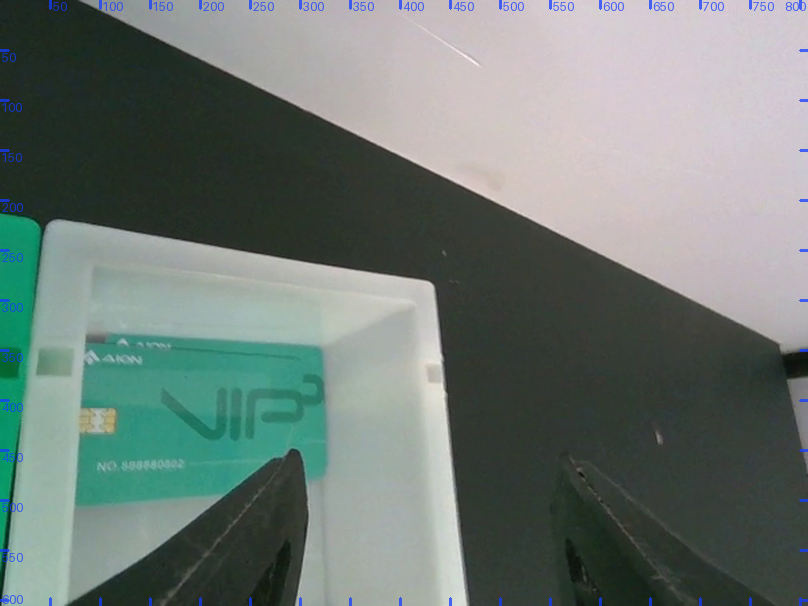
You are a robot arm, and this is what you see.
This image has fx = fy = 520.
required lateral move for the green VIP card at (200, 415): left
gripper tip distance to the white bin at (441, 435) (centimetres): 8.6
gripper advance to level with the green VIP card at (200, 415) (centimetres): 8.6
